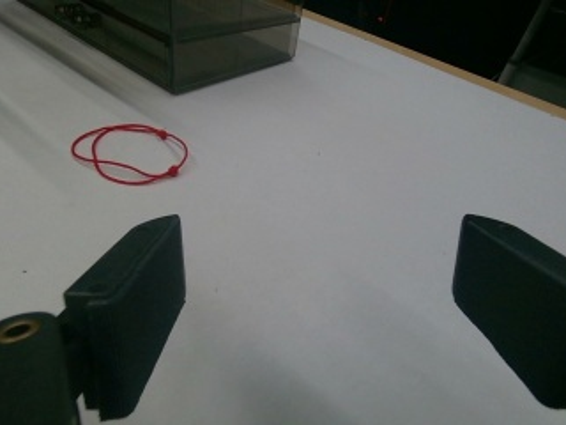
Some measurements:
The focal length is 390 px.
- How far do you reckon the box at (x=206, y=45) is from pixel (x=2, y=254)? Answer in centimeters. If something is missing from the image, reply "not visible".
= 18.1
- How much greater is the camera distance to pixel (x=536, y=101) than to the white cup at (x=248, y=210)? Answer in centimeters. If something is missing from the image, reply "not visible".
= not visible
